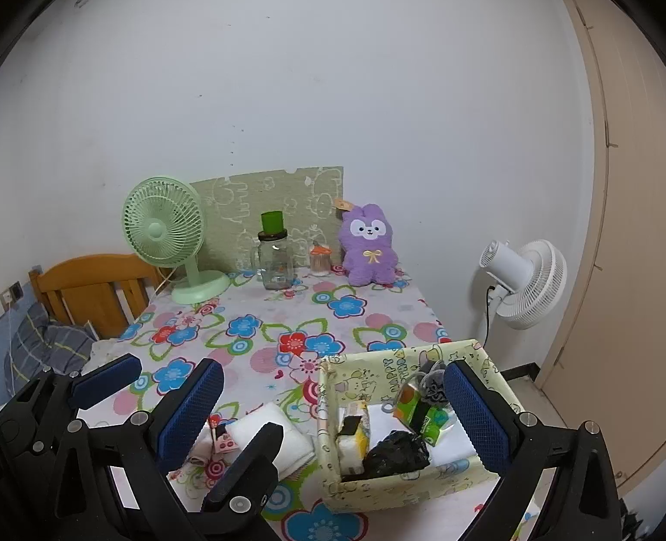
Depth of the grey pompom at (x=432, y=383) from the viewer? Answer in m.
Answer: about 0.241m
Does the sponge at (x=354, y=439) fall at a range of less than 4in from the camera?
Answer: no
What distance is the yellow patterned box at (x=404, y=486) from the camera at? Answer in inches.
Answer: about 5.8in
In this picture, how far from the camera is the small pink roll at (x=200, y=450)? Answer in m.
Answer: about 0.240m
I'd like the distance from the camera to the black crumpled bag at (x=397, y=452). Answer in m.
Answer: about 0.218m
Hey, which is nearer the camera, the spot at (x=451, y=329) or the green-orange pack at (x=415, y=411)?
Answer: the green-orange pack at (x=415, y=411)
